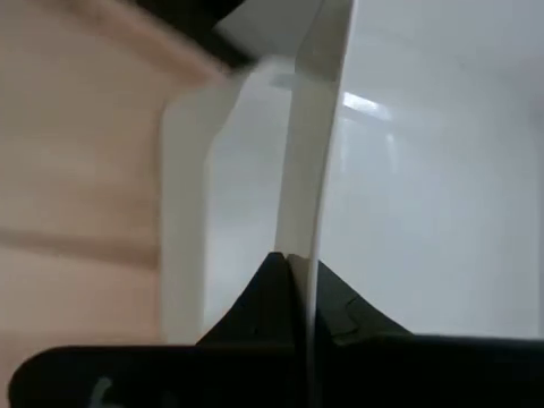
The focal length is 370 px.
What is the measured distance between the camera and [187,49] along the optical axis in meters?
0.230

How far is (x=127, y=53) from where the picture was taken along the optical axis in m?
0.202

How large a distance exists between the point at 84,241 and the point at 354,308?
0.590 feet

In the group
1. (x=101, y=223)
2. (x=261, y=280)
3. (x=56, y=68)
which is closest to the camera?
(x=261, y=280)

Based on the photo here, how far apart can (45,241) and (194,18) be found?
0.164 metres

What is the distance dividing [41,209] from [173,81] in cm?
11.1

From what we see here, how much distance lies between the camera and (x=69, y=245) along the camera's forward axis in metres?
0.194

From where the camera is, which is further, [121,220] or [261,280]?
[121,220]

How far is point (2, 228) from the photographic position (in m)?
0.169

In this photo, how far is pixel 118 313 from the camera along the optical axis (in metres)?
0.224

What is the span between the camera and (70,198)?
0.191 meters

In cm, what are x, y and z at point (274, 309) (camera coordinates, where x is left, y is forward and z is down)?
(0.0, 6.8, 2.0)

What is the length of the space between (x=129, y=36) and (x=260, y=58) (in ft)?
0.346

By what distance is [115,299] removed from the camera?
0.220m

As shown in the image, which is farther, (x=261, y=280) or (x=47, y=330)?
(x=47, y=330)

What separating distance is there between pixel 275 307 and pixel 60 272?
0.570ft

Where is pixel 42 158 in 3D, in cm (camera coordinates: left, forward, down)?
(11.9, 17.7, -2.4)

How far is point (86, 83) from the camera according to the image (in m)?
0.188

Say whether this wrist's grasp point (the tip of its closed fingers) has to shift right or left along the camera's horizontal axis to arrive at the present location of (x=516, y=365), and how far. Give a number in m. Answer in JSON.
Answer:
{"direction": "right", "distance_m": 0.021}

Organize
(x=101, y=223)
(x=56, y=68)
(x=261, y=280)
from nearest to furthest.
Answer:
(x=261, y=280), (x=56, y=68), (x=101, y=223)

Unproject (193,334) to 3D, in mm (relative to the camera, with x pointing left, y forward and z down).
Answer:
(57, 254, 94)

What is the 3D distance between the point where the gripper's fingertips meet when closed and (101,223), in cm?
14.1

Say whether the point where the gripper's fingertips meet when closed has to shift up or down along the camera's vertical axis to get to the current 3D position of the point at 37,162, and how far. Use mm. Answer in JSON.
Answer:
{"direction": "up", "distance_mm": 40}

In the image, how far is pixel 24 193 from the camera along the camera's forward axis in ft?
0.570

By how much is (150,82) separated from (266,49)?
0.346ft

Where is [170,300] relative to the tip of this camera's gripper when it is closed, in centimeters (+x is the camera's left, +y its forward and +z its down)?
(7.3, 13.8, 4.9)
